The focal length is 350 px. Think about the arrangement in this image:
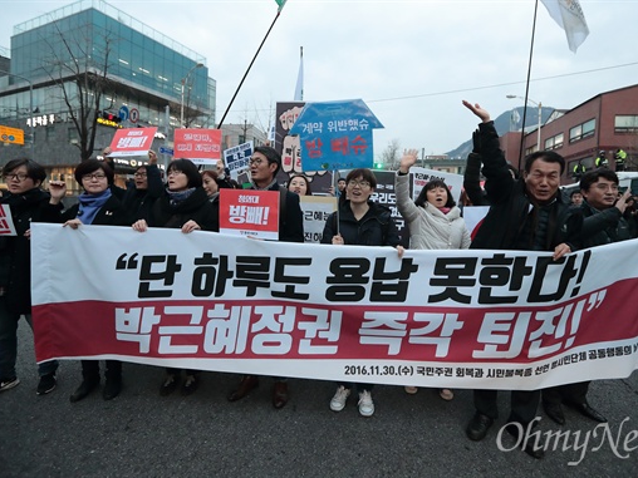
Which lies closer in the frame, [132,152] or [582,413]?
[582,413]

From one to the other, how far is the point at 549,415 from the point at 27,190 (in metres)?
4.69

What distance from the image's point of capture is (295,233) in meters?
3.19

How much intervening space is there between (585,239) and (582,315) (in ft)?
2.14

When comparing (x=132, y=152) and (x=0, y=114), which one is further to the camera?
(x=0, y=114)

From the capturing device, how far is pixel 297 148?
6.73 m

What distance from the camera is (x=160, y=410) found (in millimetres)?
2820

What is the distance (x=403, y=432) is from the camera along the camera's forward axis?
8.35 ft

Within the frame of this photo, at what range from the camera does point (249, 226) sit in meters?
2.92

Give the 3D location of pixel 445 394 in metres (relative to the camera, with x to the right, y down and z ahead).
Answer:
(1.09, 1.34, 3.00)

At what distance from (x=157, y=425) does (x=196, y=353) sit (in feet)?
1.82

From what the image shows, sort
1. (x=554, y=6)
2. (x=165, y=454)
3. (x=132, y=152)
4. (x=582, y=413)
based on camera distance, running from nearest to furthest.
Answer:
(x=165, y=454), (x=582, y=413), (x=554, y=6), (x=132, y=152)

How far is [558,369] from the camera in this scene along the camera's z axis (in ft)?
8.27

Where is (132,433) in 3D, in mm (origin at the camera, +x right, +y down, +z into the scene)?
(-1313, 1373, 2547)

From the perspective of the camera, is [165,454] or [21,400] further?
[21,400]

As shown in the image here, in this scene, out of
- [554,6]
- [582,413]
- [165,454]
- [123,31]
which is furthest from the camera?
[123,31]

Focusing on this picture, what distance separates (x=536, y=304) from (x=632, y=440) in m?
1.17

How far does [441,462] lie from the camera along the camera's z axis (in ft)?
7.37

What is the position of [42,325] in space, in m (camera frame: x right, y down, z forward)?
(-2.19, 0.69, 2.89)

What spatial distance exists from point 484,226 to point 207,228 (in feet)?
7.61

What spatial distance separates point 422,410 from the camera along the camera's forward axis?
2826 mm

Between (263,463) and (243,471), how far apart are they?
13cm

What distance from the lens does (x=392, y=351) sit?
2.63 meters
